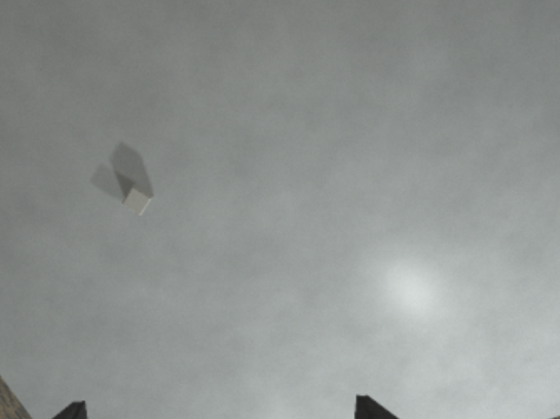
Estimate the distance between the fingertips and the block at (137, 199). 26.3 cm.
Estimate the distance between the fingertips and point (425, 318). 38.9 cm.
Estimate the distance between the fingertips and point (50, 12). 34.4 cm.
